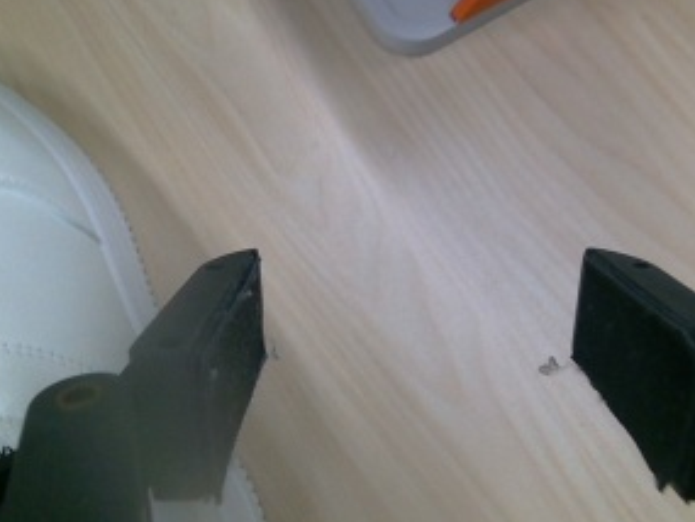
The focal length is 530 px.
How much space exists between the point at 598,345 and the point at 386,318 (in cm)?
14.1

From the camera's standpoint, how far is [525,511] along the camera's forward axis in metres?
0.217

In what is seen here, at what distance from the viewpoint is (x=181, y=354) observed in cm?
6.9

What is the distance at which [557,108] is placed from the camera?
0.798 feet

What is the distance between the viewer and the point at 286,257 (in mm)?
237

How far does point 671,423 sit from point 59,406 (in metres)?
0.081

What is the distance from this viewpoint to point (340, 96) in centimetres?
24.9

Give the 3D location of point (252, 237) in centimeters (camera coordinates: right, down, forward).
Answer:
(-4.2, -1.0, 23.9)

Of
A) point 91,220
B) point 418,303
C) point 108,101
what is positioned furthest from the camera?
point 108,101

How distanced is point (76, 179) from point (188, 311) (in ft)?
0.546

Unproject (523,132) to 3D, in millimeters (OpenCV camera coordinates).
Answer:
(82, -60, 242)

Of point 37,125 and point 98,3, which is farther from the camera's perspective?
point 98,3

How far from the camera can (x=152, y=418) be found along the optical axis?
0.070m

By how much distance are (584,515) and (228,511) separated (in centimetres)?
14.3

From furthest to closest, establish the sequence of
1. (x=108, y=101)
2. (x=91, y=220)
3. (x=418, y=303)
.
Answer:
(x=108, y=101) > (x=418, y=303) > (x=91, y=220)

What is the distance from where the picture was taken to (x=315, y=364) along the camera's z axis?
0.229 meters

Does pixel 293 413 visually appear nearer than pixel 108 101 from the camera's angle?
Yes

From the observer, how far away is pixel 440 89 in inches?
9.74

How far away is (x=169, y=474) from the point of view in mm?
72

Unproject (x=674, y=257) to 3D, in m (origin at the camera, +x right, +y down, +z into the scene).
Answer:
(0.147, -0.002, 0.230)

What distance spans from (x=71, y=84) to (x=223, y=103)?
7.4 cm

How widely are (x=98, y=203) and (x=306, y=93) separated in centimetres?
10.3
